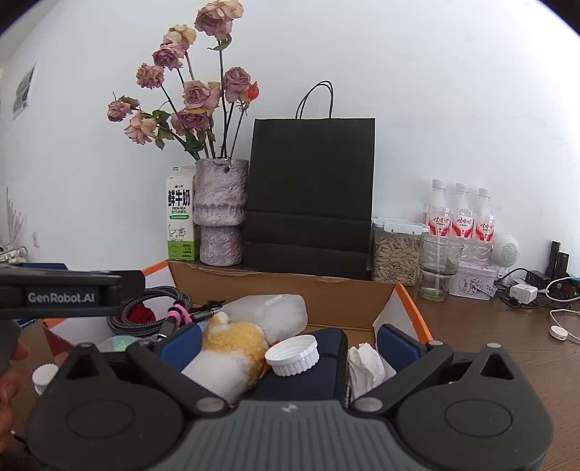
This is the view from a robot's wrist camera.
The spot at column 419, row 428 sits 44 mm from the camera.
In the depth comparison of the spot at column 252, row 341 and the spot at column 128, row 188, the closer one is the spot at column 252, row 341.
Judging by eye, the spot at column 352, row 239 is 511 mm from the camera.
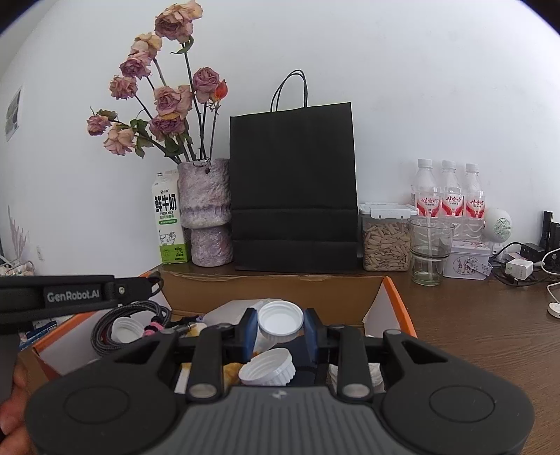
The spot at column 168, row 243 sits 614 mm from the camera.
In the depth comparison of the spot at column 365, row 99 and the spot at column 95, row 239, the closer one is the spot at column 365, row 99.
Judging by eye, the spot at column 60, row 243 is 931 mm from the camera.
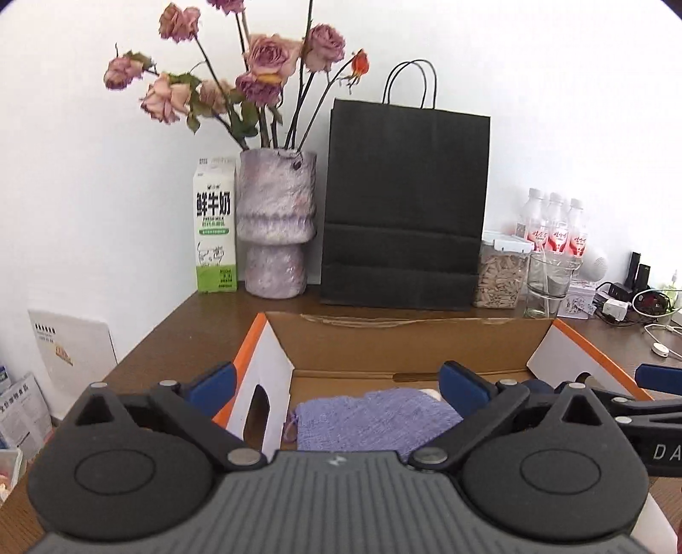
The spot at column 492, row 445 sits 58 mm from the camera.
In the depth comparison of the spot at column 81, row 409 and the spot at column 247, row 57, the closer one is the spot at column 81, row 409.
Judging by eye, the spot at column 190, row 92 is 347 mm from the camera.
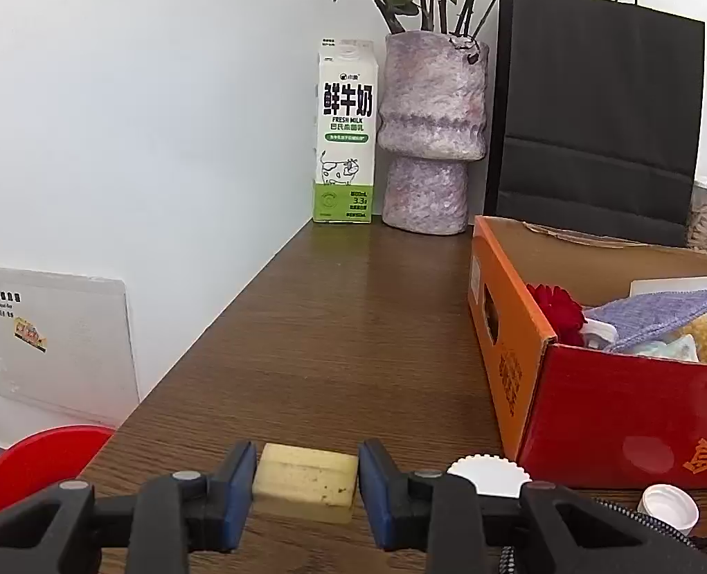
The spot at column 565, row 456 sits 201 mm from the camera.
In the depth comparison of the spot at column 597, row 145 and the spot at column 299, row 533, the closer one is the spot at column 299, row 533.
Judging by eye, the spot at column 501, row 429 is 243 mm from the camera.
